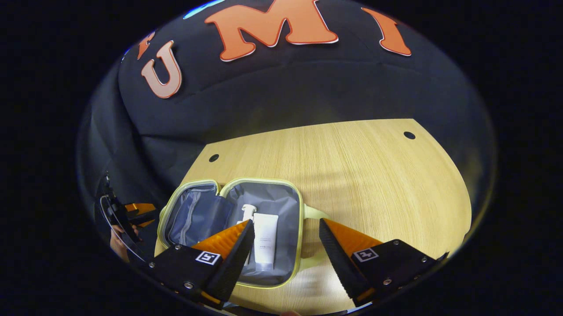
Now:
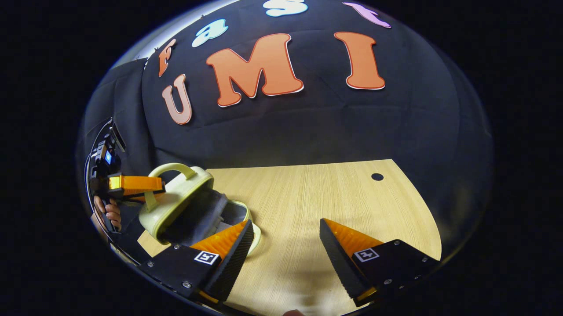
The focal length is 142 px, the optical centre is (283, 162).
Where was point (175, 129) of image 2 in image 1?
[161, 105]
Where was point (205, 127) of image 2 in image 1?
[201, 91]
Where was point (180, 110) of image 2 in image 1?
[165, 81]
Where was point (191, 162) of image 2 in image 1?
[186, 140]
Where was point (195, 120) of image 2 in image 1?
[186, 87]
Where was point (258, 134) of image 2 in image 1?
[278, 90]
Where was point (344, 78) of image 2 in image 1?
[377, 40]
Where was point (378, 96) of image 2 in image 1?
[405, 61]
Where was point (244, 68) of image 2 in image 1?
[261, 18]
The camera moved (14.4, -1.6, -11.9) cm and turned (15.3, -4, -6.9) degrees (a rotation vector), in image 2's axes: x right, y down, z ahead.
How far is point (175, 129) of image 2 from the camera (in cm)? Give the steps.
Match in image 1: (161, 105)
Lens distortion: too large to triangulate
Estimated depth: about 62.0 cm
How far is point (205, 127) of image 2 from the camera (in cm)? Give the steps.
Match in image 1: (201, 91)
Lens distortion: too large to triangulate
Estimated depth: about 58.9 cm
